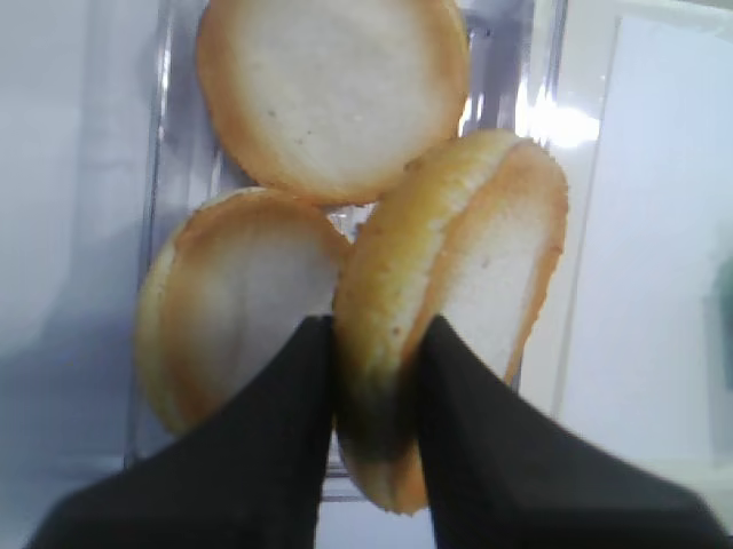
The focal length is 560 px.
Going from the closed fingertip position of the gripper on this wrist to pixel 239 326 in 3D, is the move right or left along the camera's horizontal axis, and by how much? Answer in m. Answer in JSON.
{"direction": "left", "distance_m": 0.041}

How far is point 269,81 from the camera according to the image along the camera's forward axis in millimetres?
195

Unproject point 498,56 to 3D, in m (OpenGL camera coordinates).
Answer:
(0.056, 0.083, -0.243)

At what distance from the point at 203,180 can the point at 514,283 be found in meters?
0.139

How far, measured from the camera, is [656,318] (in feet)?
0.882

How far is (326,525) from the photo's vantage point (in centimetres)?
25.0

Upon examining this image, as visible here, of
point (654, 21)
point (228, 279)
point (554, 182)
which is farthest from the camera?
point (654, 21)

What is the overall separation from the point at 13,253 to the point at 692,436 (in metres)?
0.315

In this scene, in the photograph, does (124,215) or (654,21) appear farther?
(654,21)

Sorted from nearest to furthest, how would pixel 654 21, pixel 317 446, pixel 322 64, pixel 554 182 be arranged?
pixel 317 446, pixel 554 182, pixel 322 64, pixel 654 21

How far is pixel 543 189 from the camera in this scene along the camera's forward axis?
141mm

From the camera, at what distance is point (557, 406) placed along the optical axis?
263 millimetres

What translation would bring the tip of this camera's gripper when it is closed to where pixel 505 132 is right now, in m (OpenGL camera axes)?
(0.031, 0.055, -0.009)

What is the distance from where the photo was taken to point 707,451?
11.01 inches

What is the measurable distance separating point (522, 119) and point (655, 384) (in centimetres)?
14.3

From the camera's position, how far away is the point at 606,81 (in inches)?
10.04

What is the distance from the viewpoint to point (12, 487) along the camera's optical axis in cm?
22.5

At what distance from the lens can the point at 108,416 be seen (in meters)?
0.230

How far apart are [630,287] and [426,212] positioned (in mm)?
194

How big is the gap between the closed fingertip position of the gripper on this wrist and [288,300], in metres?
0.076

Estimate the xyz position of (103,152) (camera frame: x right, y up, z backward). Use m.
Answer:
(-0.103, 0.038, -0.221)

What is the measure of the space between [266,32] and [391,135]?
5.5 centimetres

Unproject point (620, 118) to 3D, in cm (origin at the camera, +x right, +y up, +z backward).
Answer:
(11.5, 5.9, -25.7)

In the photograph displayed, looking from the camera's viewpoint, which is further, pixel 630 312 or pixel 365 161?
pixel 630 312

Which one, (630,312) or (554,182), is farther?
(630,312)

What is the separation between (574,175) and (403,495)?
0.182 m

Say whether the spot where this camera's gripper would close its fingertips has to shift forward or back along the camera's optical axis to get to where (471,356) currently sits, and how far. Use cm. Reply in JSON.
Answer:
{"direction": "back", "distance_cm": 2.3}
